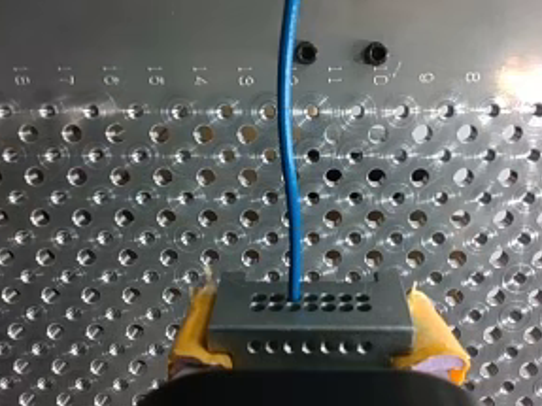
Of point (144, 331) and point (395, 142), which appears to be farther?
point (144, 331)

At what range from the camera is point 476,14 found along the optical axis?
0.243 metres

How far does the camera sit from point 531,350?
0.279 metres

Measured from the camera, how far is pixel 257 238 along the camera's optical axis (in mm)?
274

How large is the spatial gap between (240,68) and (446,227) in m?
0.120

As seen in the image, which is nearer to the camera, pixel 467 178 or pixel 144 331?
pixel 467 178

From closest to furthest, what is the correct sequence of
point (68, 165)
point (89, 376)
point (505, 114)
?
point (505, 114) < point (68, 165) < point (89, 376)

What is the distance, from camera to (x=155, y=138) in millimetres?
267

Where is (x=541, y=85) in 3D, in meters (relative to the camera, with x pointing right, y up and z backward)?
(0.119, 0.052, -0.248)

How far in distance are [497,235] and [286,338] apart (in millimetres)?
188

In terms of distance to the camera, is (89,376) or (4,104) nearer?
(4,104)

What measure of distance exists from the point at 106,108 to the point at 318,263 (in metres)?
0.121

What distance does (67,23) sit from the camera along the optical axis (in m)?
0.256

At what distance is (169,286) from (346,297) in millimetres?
179

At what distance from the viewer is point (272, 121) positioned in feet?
0.854

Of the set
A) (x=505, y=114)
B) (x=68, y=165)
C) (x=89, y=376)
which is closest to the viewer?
(x=505, y=114)

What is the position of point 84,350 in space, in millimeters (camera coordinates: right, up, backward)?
(-96, -76, -297)

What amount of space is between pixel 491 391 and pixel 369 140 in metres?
0.146

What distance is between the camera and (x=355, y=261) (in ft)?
0.897

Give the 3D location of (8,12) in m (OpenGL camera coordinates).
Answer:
(-0.113, 0.082, -0.257)

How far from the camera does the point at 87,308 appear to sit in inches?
11.40

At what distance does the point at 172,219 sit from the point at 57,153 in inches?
2.38

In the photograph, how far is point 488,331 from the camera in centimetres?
28.0
